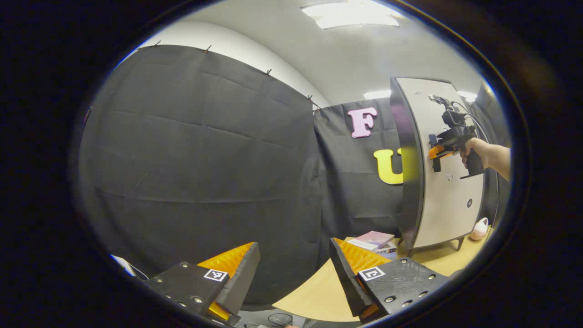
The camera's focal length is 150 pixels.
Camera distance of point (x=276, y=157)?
97.6 cm

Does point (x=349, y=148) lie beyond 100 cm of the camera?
Yes

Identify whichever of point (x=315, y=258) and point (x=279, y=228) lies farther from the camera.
Point (x=315, y=258)

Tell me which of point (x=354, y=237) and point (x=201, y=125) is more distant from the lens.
Point (x=354, y=237)

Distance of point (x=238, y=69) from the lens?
78.5 cm

